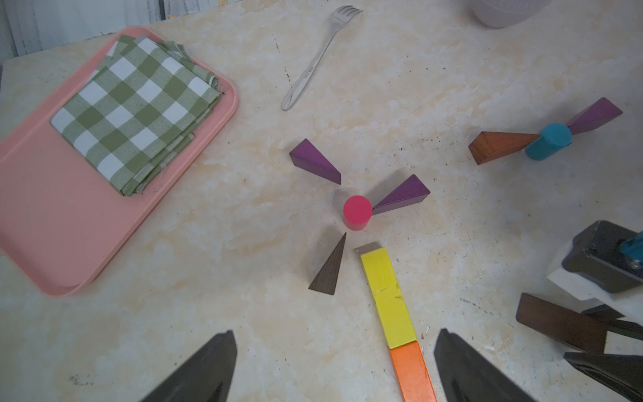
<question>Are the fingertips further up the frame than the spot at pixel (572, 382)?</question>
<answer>yes</answer>
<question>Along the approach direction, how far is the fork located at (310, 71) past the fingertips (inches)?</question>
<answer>11.7</answer>
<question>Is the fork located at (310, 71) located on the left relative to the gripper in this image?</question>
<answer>yes</answer>
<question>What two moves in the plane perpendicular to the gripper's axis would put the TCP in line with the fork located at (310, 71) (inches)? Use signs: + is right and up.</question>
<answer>[-1.0, 4.4]</answer>
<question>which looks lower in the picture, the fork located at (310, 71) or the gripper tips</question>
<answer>the gripper tips</answer>
